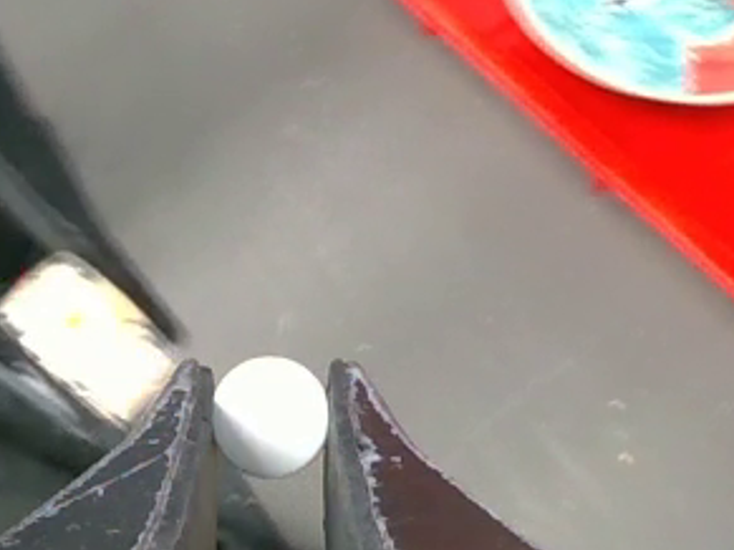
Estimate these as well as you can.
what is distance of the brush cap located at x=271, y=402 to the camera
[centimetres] 12.7 centimetres
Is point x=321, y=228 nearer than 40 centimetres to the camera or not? No
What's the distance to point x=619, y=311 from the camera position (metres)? 0.551 metres
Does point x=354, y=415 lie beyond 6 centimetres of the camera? Yes
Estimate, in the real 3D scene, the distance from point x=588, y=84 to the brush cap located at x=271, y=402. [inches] 19.4 inches
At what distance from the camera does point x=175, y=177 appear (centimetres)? 63.5 centimetres
